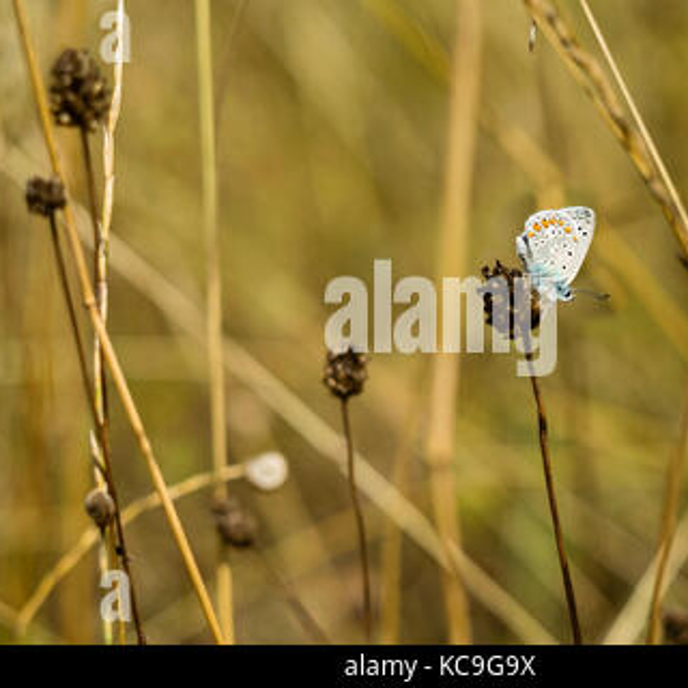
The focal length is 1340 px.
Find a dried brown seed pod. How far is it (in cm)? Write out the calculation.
Pixel: (78, 91)
Edge pixels: (72, 48), (84, 130)
Apparent size = √((84 − 72)² + (130 − 48)²) = 83 px
True size ≈ 1.5 cm
Depth = focal length × true size ÷ apparent size = 1340 × 1.5 ÷ 83 = 24.2 cm
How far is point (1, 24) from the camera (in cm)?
32.5
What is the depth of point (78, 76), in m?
0.245
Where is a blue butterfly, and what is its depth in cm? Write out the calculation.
Pixel: (555, 250)
Edge pixels: (540, 295), (568, 209)
Apparent size = √((568 − 540)² + (295 − 209)²) = 90 px
True size ≈ 1.6 cm
Depth = focal length × true size ÷ apparent size = 1340 × 1.6 ÷ 90 = 23.8 cm
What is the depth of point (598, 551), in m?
0.384
